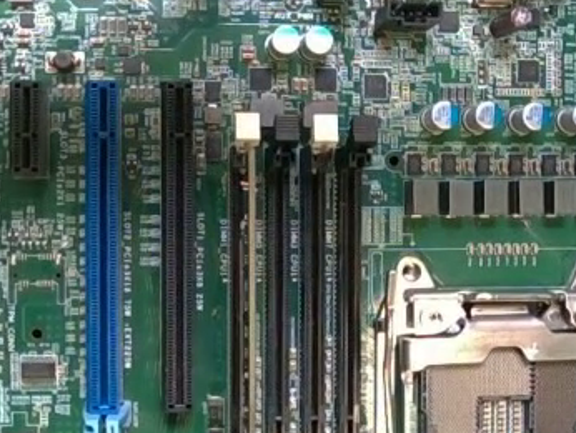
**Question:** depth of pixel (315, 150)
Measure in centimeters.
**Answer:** 18.0 cm

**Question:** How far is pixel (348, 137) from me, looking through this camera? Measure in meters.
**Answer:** 0.181 m

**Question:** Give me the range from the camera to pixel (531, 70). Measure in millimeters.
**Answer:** 204 mm

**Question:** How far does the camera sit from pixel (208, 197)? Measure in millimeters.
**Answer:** 186 mm

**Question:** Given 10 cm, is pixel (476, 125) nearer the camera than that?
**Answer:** no

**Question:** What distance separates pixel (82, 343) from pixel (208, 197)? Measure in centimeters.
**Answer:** 5.5 cm

